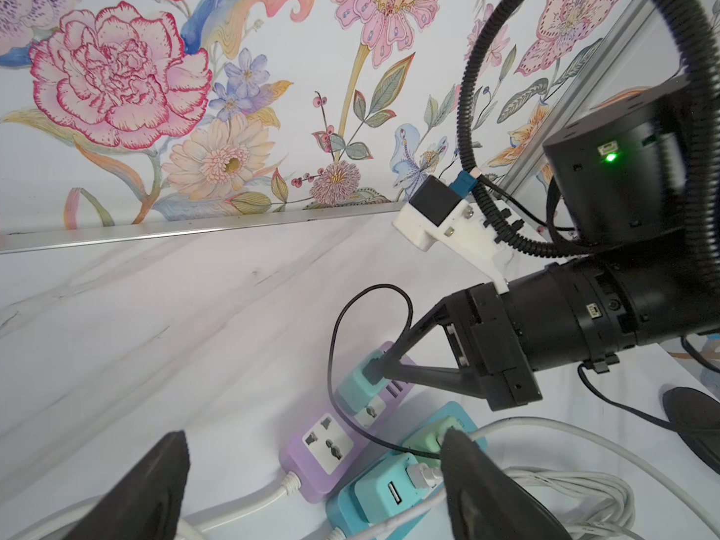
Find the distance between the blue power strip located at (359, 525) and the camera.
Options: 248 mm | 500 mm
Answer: 248 mm
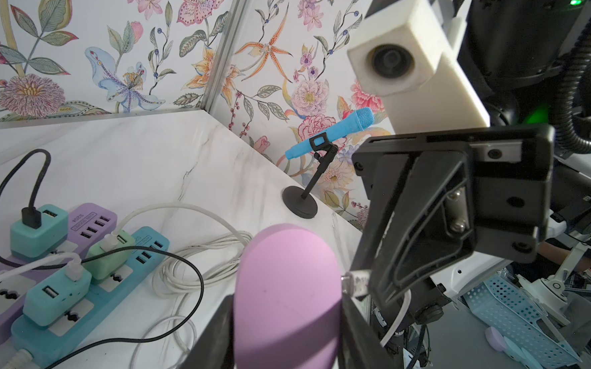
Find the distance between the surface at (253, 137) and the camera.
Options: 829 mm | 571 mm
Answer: 829 mm
